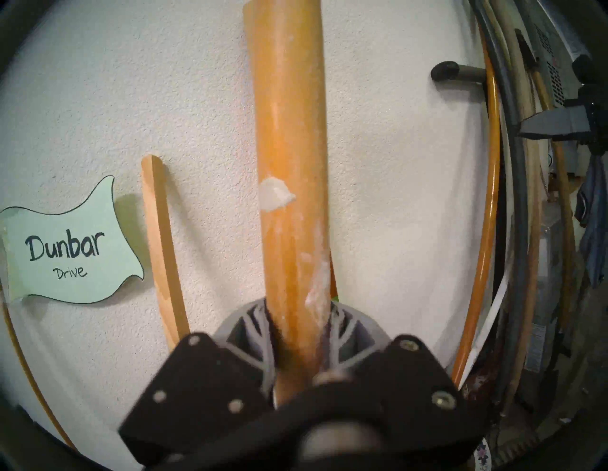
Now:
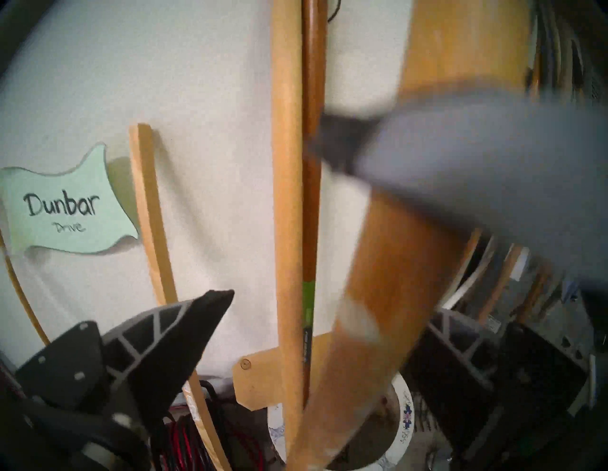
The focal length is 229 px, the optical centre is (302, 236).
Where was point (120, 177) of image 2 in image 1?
[126, 214]
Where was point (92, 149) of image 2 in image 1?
[100, 182]
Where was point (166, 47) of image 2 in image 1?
[172, 87]
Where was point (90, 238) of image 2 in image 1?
[92, 284]
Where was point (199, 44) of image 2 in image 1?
[202, 84]
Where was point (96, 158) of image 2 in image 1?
[103, 191]
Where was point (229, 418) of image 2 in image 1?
out of view
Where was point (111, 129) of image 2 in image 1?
[120, 164]
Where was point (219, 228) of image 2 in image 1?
[232, 264]
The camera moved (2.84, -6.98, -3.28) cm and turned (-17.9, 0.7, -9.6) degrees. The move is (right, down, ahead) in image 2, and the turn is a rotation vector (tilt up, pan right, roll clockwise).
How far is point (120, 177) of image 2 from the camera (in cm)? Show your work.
In image 1: (126, 214)
Lens distortion: too large to triangulate
Depth ≈ 27.5 cm
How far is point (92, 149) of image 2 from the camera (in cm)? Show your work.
In image 1: (100, 182)
Lens distortion: too large to triangulate
Depth ≈ 23.8 cm
